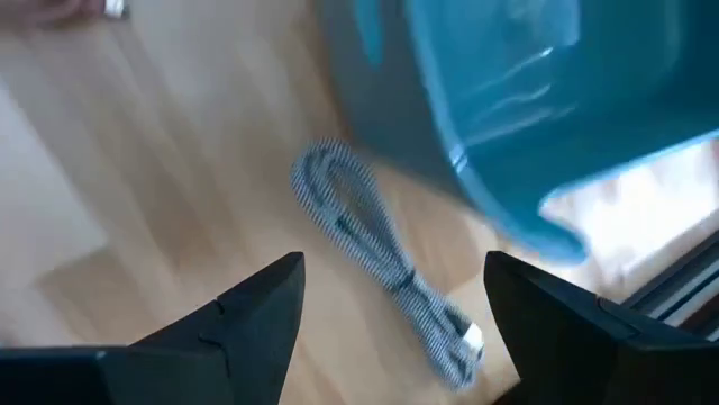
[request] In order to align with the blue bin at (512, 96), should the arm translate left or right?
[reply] Right
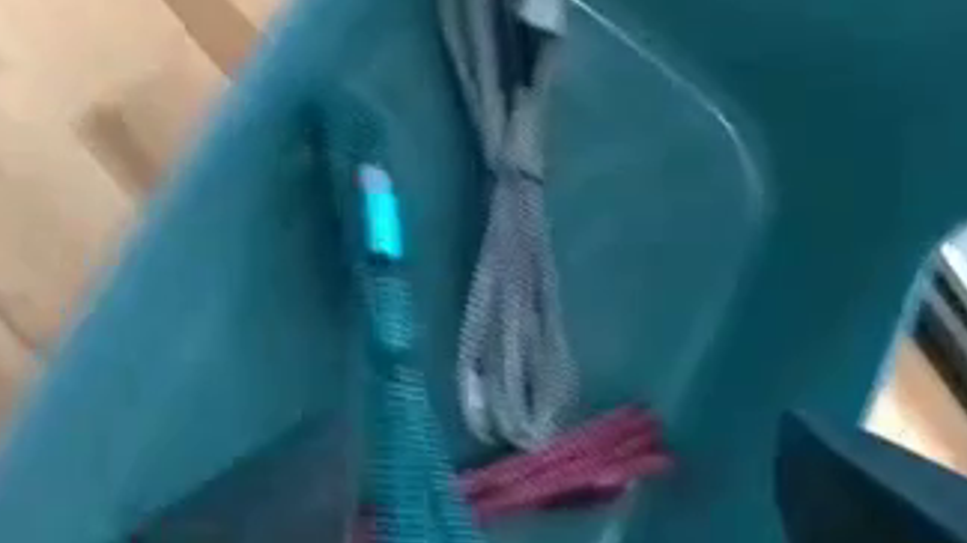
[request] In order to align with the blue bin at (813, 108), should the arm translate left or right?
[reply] Right
